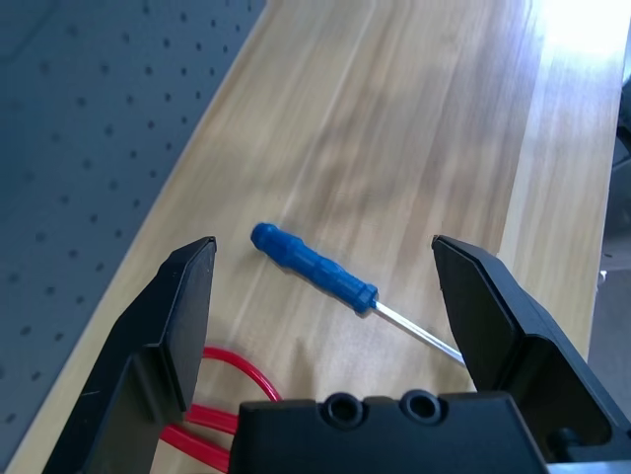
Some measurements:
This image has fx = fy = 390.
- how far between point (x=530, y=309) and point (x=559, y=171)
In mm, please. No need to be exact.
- 211 millimeters.
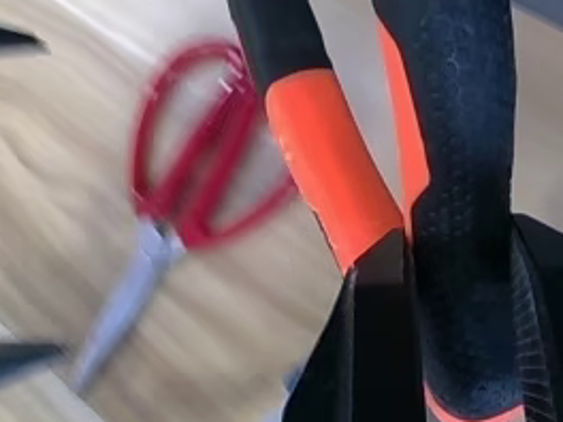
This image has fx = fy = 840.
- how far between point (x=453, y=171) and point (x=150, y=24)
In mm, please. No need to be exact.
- 322 millimeters.
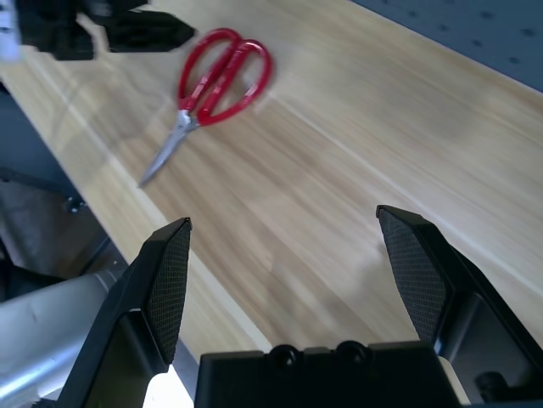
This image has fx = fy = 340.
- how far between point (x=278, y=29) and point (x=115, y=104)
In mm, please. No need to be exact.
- 183 millimeters.
